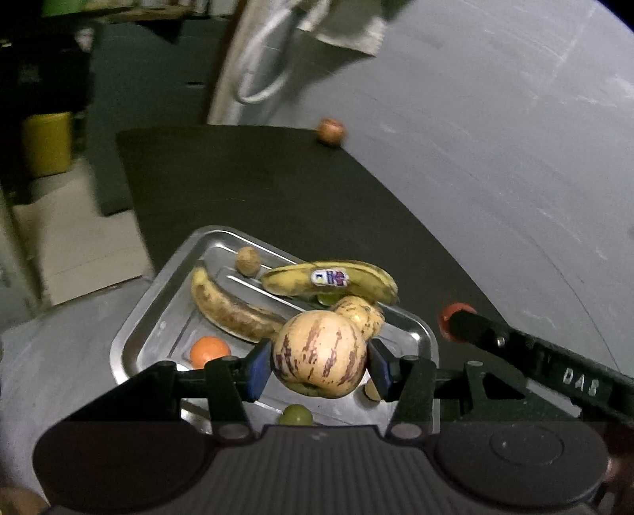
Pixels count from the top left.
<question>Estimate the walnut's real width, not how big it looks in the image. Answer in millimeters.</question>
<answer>25</answer>
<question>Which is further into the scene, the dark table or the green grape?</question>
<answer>dark table</answer>
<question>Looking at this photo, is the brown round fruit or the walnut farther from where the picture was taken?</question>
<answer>brown round fruit</answer>
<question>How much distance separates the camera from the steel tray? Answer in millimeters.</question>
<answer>225</answer>
